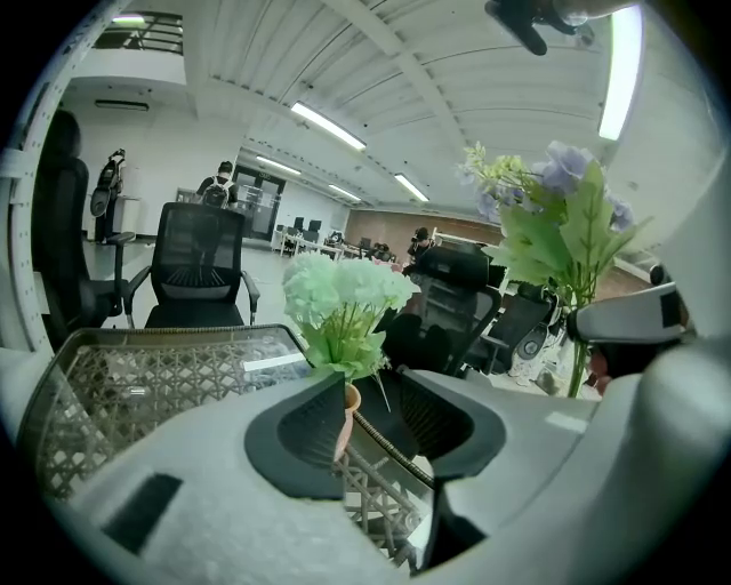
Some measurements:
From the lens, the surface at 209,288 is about 28.7 in away.
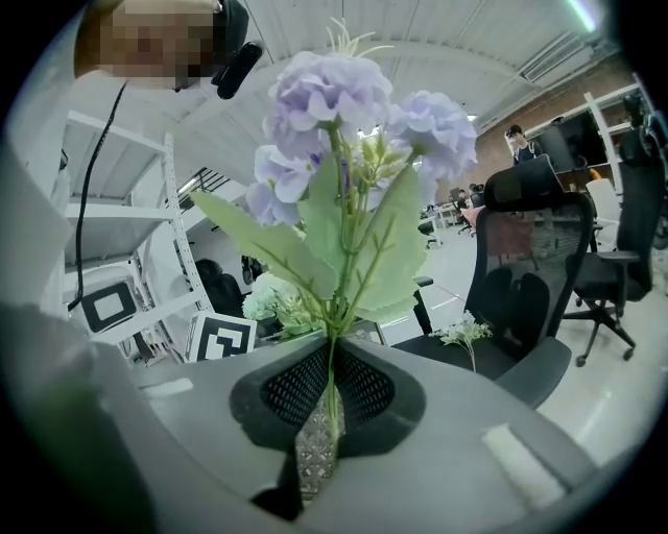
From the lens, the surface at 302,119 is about 3.0 in away.
